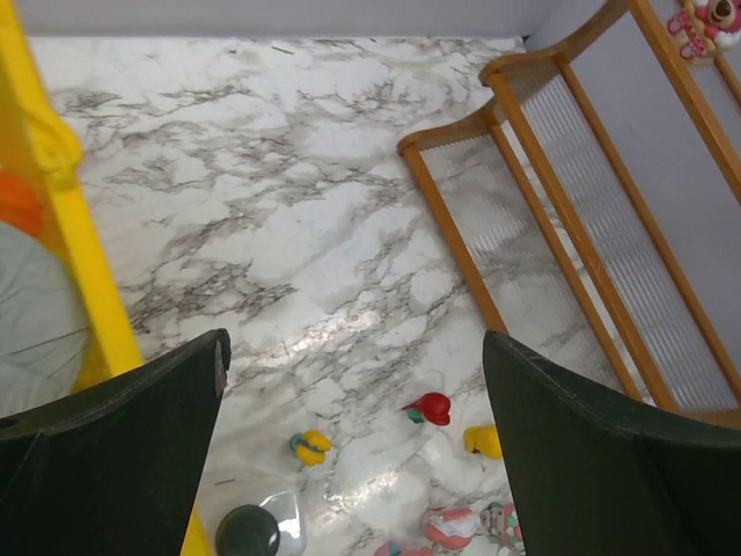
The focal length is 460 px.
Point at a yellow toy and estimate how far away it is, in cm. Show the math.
Position in the image: (309, 445)
Endpoints: (298, 433), (324, 459)
Size in the image = √((324 − 298)² + (459 − 433)²) = 37 px
Real size ≈ 3.3 cm
Distance from the camera = focal length × real size ÷ size in the image = 460 × 3.3 ÷ 37 = 41.0 cm
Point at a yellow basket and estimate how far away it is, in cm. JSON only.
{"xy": [39, 150], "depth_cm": 21.2}
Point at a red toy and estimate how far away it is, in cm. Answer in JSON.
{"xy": [433, 405], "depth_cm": 47.9}
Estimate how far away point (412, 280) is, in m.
0.57
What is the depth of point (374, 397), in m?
0.50
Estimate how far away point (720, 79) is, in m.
0.42
